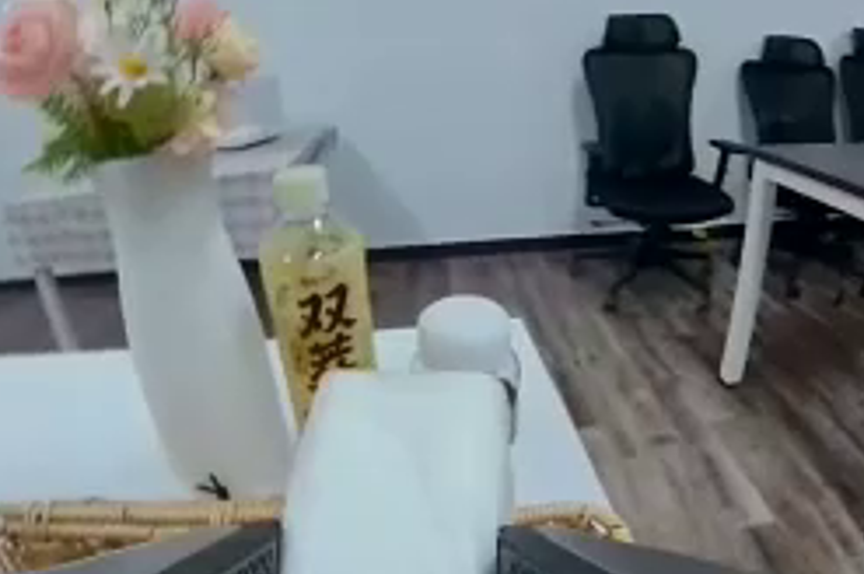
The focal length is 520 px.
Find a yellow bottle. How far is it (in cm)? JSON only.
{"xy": [316, 299], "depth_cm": 28.8}
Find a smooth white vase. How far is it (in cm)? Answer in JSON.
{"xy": [183, 320], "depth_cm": 29.9}
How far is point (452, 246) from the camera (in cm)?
247.2
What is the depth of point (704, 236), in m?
2.401
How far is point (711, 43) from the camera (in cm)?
206.9
